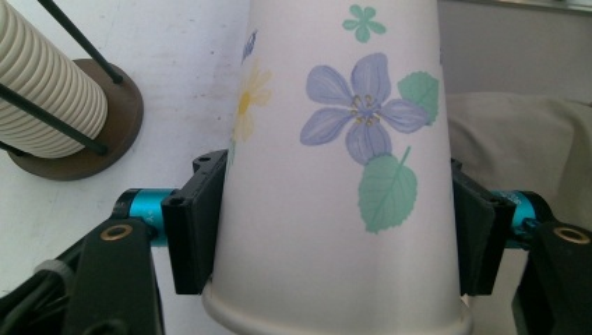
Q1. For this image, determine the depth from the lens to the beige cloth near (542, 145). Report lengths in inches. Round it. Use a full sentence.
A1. Looking through the camera, the beige cloth near (542, 145) is about 14 inches away.

